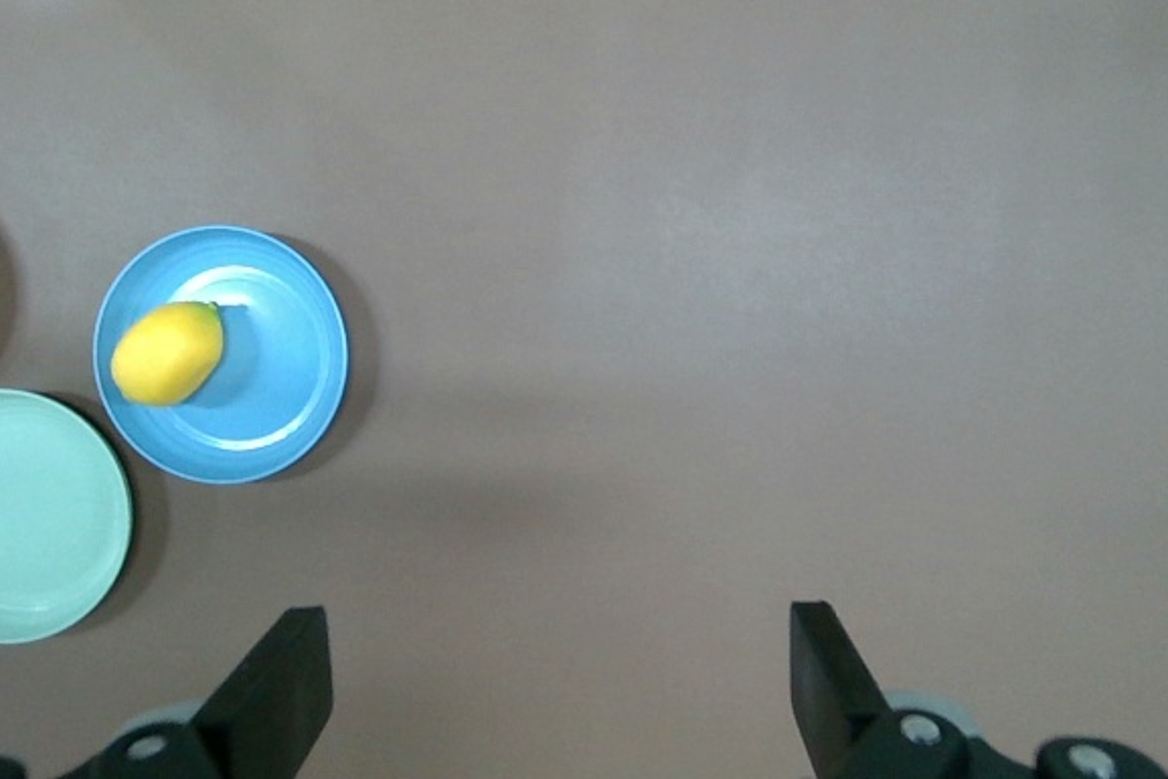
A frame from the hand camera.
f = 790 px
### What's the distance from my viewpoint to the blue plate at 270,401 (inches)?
24 in

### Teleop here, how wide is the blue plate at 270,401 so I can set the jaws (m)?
0.20 m

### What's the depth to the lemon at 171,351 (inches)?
22 in

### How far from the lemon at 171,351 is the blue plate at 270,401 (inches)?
3 in

